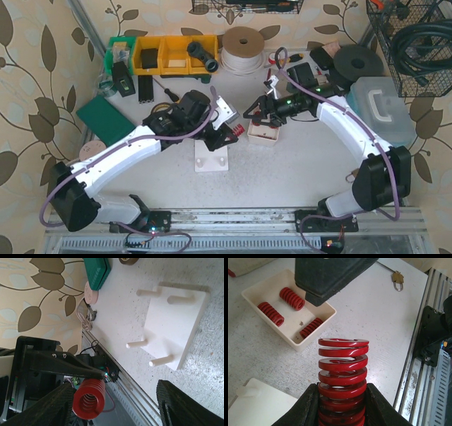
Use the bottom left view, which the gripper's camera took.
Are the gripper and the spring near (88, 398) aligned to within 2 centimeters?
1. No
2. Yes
1
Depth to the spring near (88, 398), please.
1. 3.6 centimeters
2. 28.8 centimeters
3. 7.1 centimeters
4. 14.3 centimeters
4
